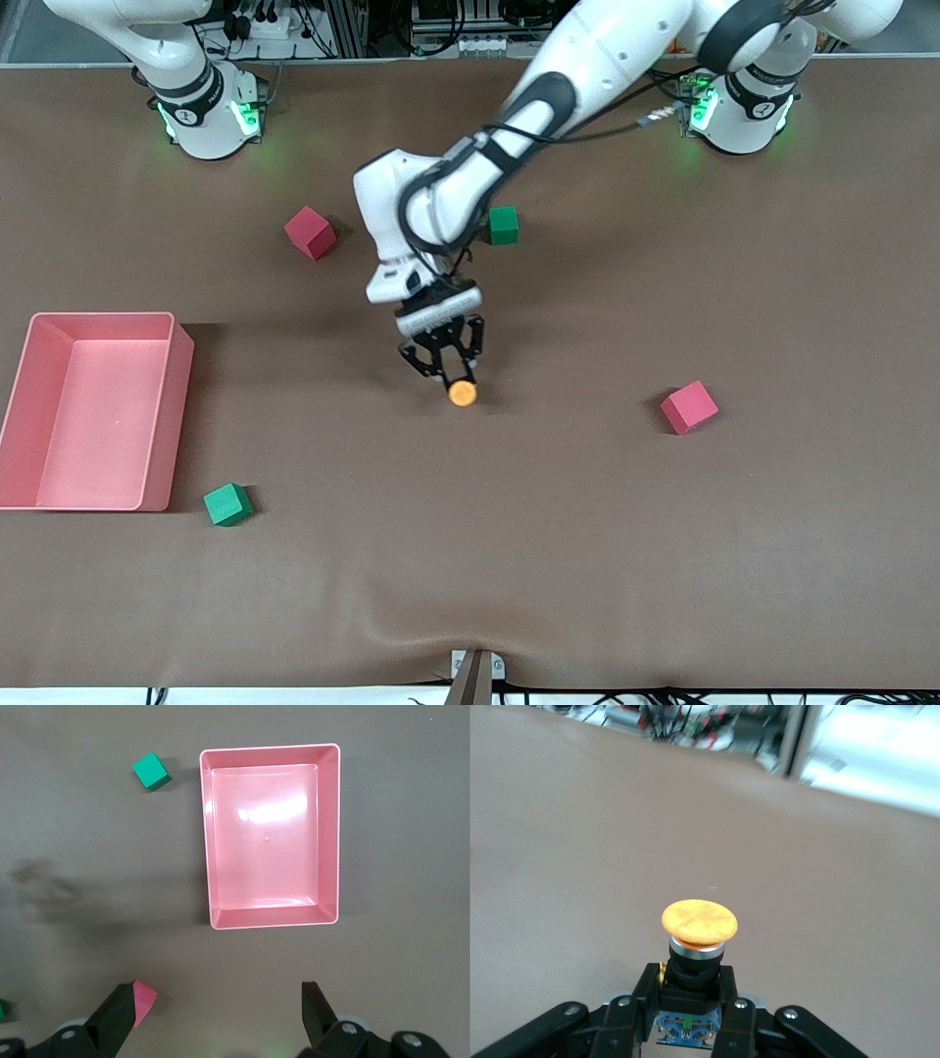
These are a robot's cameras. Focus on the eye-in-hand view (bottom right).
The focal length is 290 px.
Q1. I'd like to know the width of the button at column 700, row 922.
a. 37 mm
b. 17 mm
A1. a

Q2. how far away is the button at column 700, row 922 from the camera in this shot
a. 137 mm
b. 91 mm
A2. a

